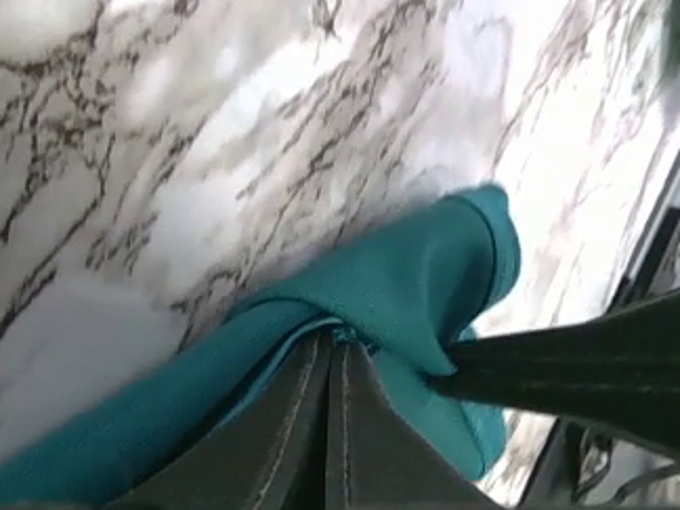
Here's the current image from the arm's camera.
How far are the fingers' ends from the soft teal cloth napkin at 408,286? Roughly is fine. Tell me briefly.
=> The soft teal cloth napkin at 408,286 sits 0.02 metres from the gripper's fingertips.
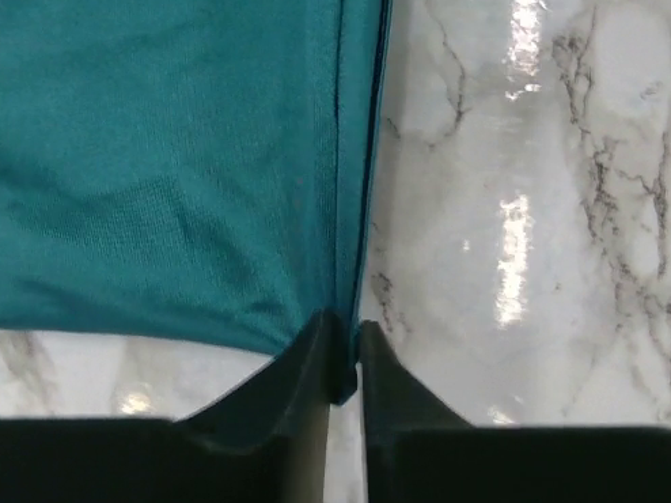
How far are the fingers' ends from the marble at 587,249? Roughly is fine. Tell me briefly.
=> The marble at 587,249 sits 0.09 metres from the gripper's fingertips.
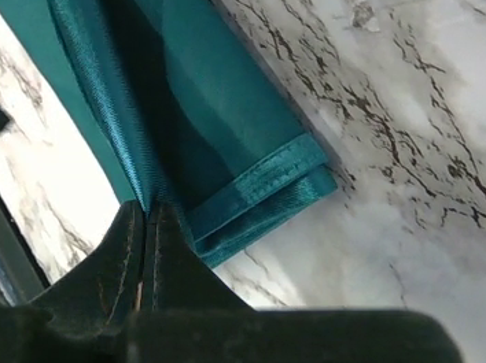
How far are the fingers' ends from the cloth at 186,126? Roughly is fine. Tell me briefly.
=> The cloth at 186,126 sits 0.03 metres from the gripper's fingertips.
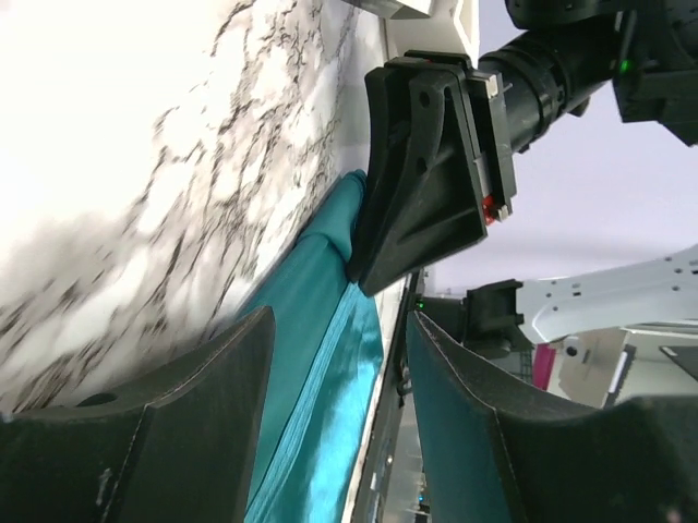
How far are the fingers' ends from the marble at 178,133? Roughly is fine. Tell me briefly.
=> The marble at 178,133 sits 0.08 metres from the gripper's fingertips.
